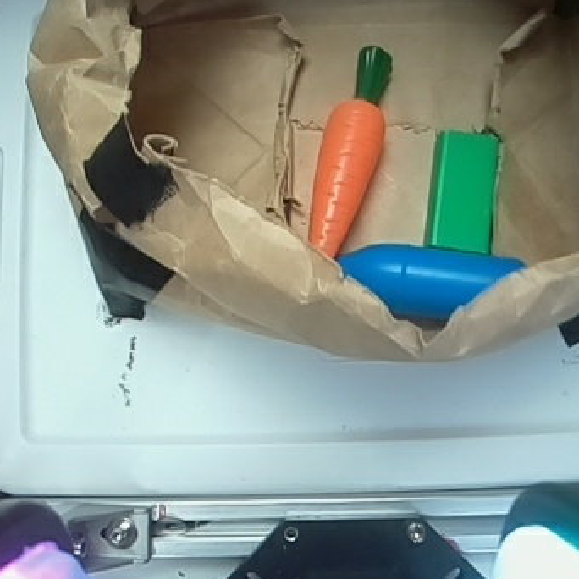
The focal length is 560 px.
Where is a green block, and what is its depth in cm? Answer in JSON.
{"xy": [466, 158], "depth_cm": 27.3}
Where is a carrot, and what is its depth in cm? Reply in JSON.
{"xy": [351, 149], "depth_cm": 26.5}
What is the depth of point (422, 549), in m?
0.248
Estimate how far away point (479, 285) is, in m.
0.251
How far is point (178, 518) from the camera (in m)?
0.282
